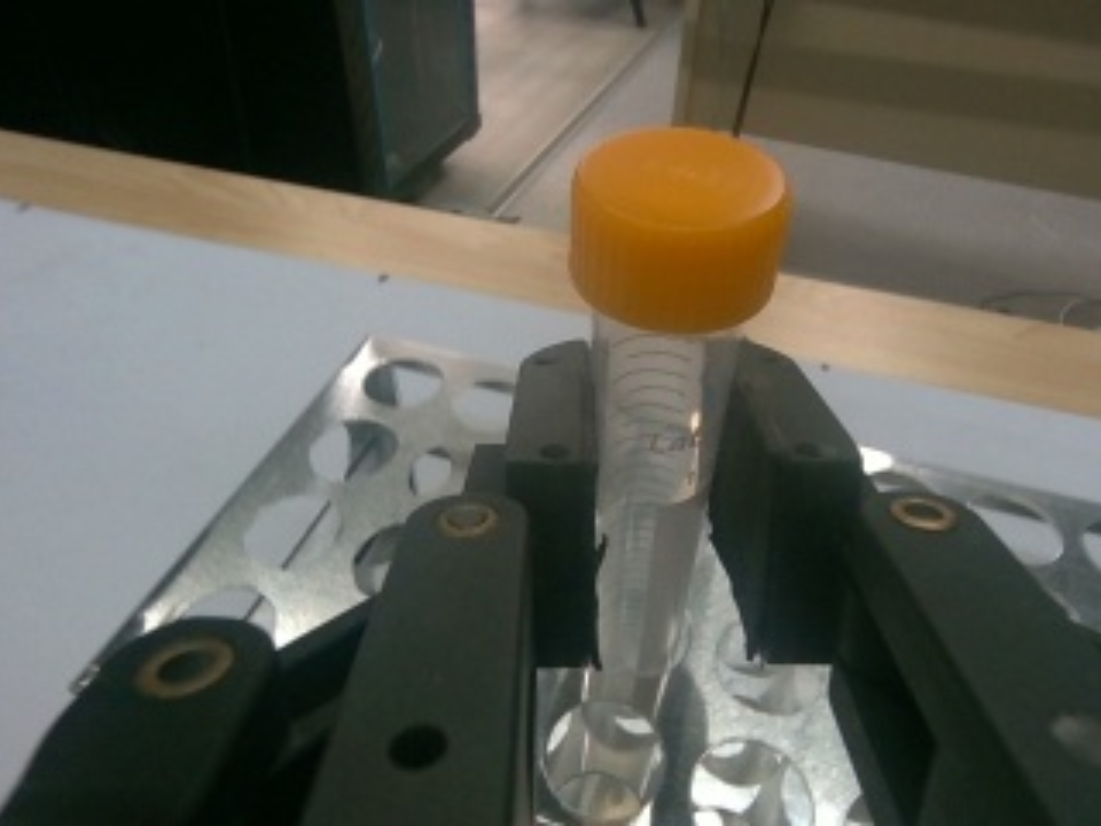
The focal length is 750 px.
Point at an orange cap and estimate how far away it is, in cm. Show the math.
Pixel: (682, 194)
Edge pixels: (572, 230), (786, 230)
Size in pixels = 786 - 572 = 214 px
Actual size ≈ 1.8 cm
Depth = focal length × actual size / size in pixels = 750 × 1.8 / 214 = 6.3 cm
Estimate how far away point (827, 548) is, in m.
0.077
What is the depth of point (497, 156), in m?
2.017
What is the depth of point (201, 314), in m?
0.317
